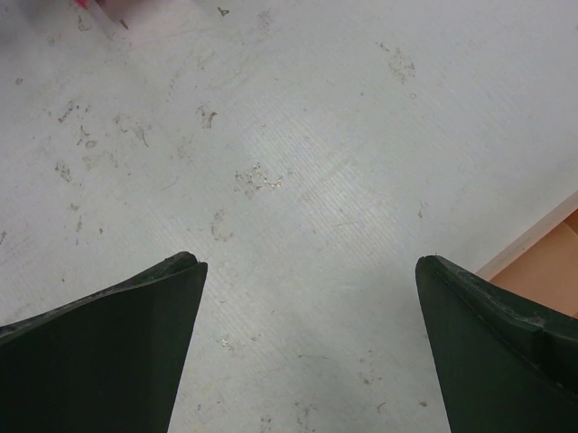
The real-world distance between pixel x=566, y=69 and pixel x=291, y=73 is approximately 210 mm.
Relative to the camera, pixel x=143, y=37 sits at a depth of 352 mm.
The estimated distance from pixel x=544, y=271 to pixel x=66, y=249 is 368 mm.
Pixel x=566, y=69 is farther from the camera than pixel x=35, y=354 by 212 mm.
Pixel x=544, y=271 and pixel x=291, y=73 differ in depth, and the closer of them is pixel x=544, y=271.
